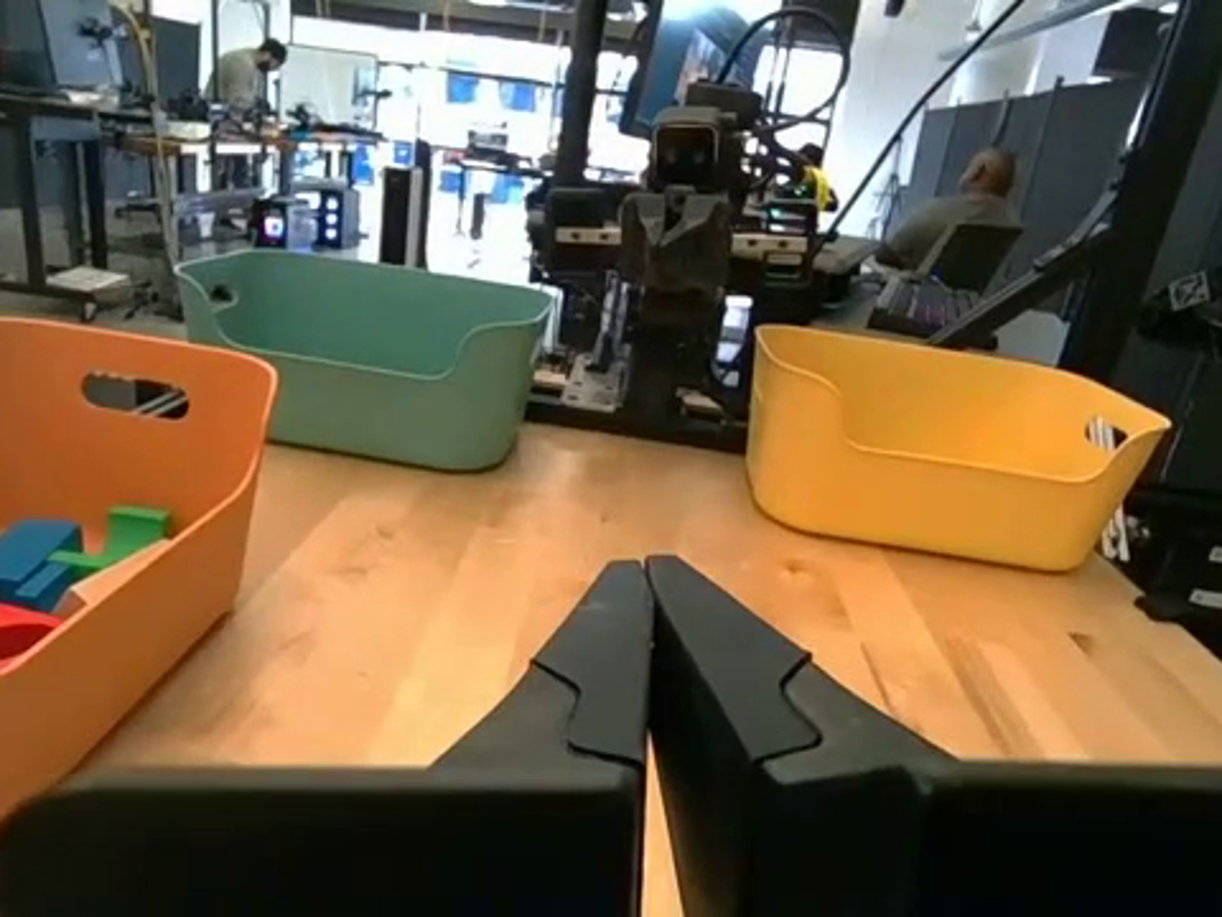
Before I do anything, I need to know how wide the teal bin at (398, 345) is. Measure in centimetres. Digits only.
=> 24.6
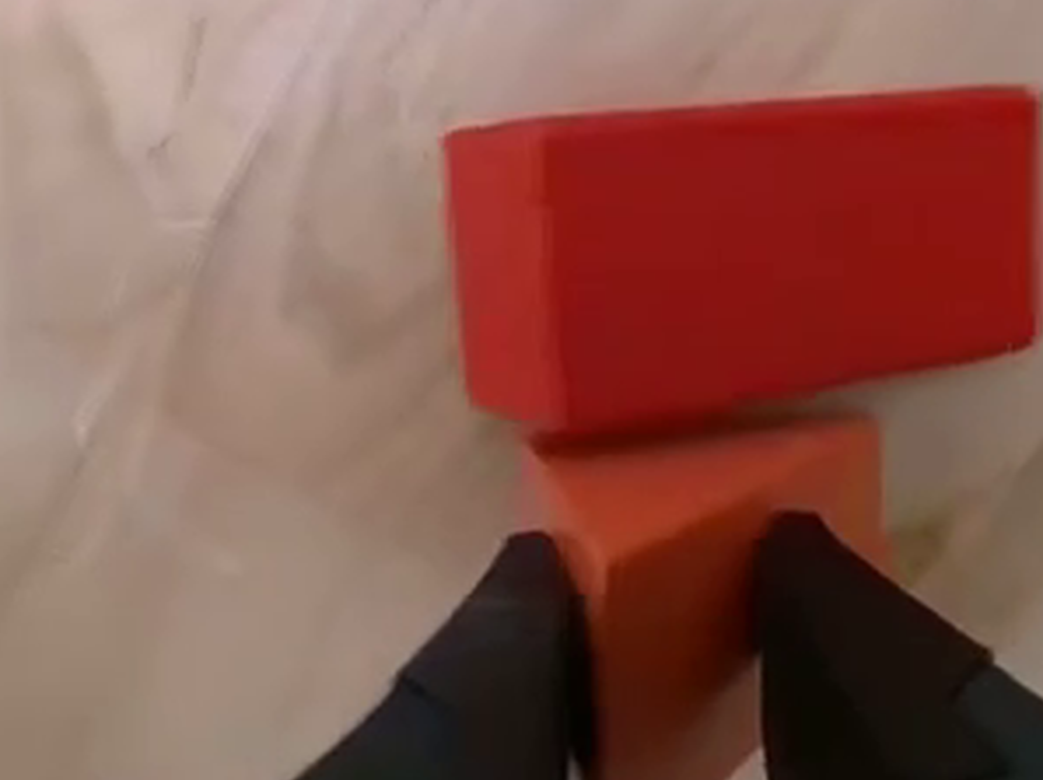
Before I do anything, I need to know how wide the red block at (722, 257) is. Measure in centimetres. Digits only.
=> 2.5
